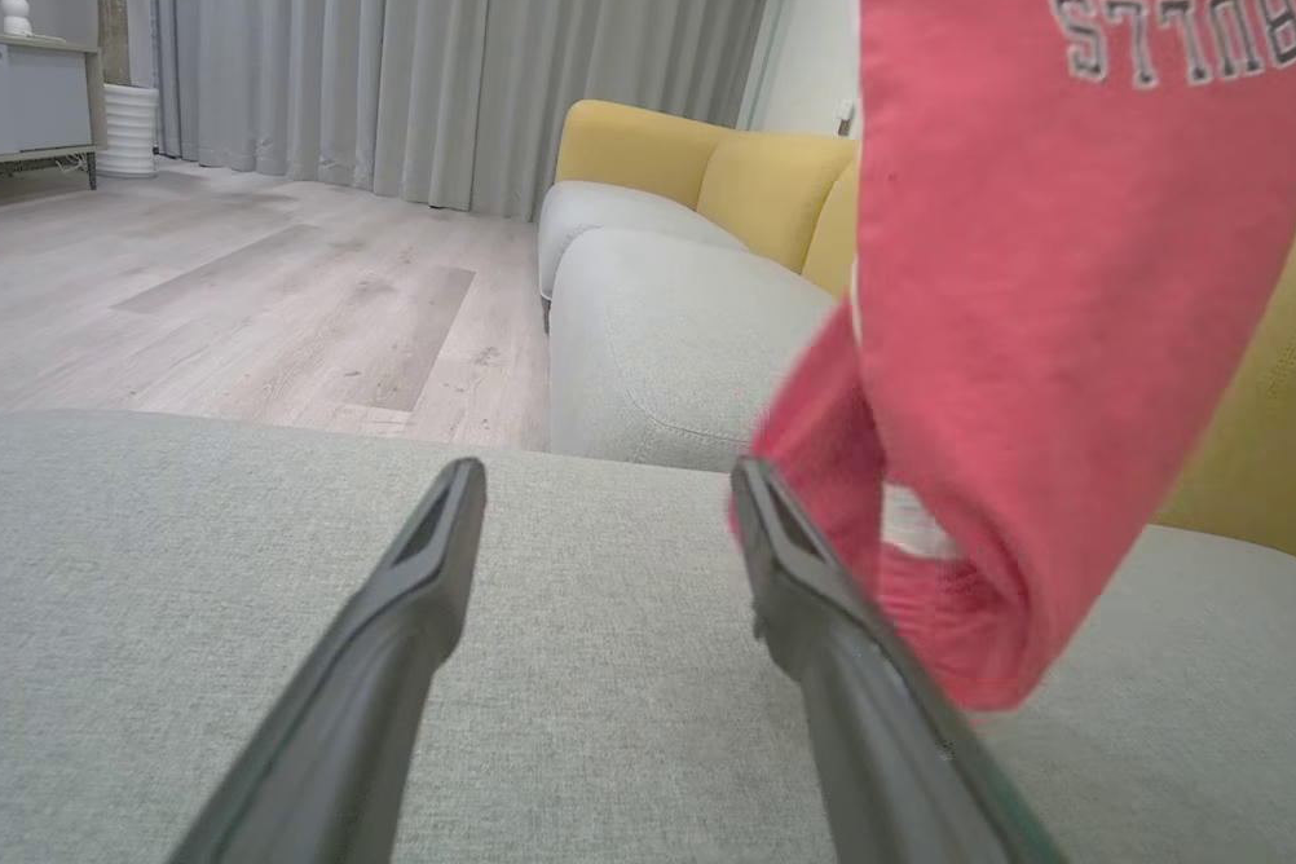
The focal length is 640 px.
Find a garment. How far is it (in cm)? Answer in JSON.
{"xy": [1084, 256], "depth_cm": 14.3}
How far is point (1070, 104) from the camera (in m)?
0.15
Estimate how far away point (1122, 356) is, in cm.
14.2
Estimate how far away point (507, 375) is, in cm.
147.4
